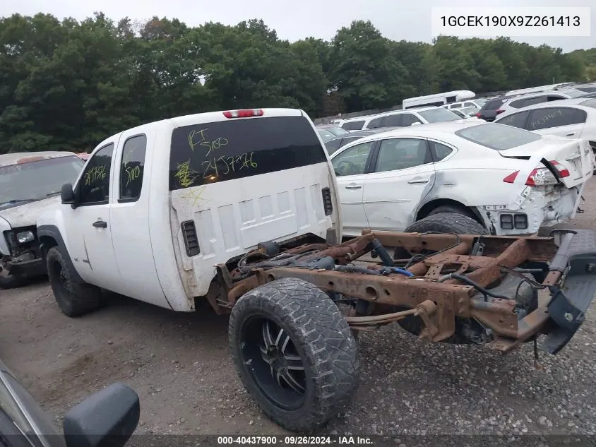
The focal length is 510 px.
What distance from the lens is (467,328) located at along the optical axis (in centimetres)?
296

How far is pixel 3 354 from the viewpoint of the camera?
5.16 m

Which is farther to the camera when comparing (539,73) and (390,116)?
(539,73)

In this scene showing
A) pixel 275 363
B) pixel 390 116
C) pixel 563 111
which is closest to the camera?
pixel 275 363

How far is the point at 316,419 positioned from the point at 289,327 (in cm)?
55

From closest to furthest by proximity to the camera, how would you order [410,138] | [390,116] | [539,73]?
[410,138] → [390,116] → [539,73]

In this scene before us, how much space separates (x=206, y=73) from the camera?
34.1 meters

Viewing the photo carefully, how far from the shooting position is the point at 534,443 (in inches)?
112

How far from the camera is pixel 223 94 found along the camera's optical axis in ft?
119

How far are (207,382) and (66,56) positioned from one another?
27.3 meters

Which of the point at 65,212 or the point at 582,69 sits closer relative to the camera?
the point at 65,212

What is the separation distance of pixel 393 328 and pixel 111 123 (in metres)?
27.3

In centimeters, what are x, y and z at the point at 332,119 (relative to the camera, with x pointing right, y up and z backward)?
(244, 739, -3615)

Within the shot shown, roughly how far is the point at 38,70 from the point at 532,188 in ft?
88.2

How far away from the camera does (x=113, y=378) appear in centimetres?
428

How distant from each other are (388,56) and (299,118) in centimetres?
4743

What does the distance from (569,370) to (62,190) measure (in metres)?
4.67

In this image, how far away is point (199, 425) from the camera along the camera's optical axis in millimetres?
3403

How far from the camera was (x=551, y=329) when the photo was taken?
110 inches

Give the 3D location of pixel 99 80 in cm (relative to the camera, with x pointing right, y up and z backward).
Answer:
(-1109, 799, -2845)

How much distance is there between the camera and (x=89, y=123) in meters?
28.5

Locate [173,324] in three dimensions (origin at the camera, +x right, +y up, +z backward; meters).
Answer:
(-1.29, -1.04, -5.25)

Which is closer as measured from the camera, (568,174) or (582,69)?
(568,174)
